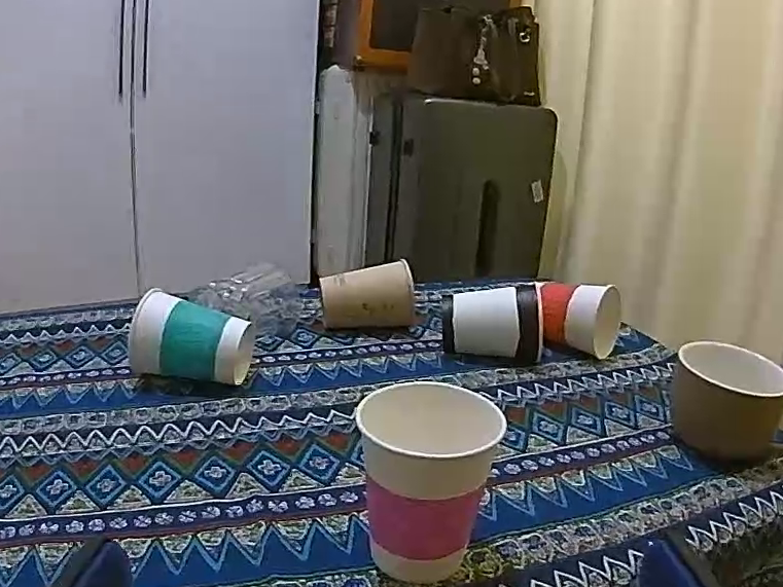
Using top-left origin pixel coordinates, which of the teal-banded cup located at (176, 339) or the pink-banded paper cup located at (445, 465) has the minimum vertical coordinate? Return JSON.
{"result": "the teal-banded cup"}

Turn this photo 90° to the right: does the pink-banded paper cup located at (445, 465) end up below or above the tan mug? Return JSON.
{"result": "above"}

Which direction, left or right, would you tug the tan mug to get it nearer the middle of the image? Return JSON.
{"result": "left"}

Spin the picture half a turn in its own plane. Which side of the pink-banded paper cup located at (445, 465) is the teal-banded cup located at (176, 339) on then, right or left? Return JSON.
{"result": "right"}

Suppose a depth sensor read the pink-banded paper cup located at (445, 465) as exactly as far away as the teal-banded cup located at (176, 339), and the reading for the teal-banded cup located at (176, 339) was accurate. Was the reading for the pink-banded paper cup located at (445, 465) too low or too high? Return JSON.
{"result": "too high"}

